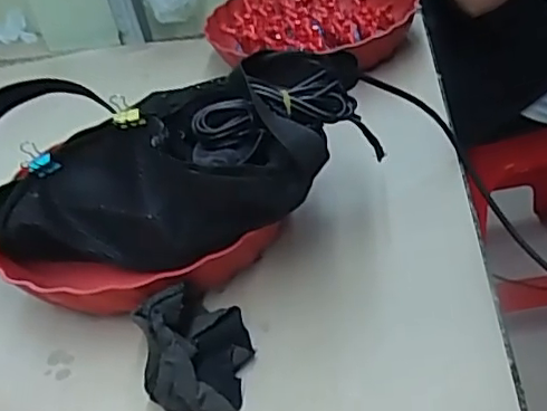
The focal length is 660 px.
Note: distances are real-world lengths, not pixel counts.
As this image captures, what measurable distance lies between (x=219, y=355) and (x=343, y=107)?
0.186 m

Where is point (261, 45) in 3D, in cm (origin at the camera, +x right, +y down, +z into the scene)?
(-1.1, -17.4, 72.7)

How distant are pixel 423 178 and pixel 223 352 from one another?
22.4 centimetres

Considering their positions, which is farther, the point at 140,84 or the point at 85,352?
the point at 140,84

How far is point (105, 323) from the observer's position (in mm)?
480

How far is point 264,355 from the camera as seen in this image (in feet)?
1.407

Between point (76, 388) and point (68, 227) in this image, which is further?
point (68, 227)

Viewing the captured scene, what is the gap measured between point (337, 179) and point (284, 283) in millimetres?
102

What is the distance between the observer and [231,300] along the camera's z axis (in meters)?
0.471

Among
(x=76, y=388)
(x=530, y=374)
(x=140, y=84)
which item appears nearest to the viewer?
(x=76, y=388)

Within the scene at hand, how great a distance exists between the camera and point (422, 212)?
1.716 ft

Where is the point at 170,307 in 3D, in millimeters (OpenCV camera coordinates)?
(-63, 64, 417)

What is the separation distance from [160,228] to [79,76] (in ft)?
1.478

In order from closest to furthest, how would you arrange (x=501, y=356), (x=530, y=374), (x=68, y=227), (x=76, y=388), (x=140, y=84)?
(x=501, y=356) → (x=76, y=388) → (x=68, y=227) → (x=140, y=84) → (x=530, y=374)

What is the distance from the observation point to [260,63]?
46.6 cm

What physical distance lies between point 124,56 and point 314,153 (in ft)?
1.646

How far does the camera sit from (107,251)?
51.3 centimetres

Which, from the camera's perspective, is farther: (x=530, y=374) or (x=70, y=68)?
(x=530, y=374)

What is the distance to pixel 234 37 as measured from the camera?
0.748 m

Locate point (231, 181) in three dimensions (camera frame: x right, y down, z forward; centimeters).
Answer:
(-2.5, -1.5, 42.1)

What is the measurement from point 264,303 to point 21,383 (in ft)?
0.548

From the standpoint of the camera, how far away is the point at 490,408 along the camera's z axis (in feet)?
1.207

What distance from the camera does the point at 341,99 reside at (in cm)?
45.9
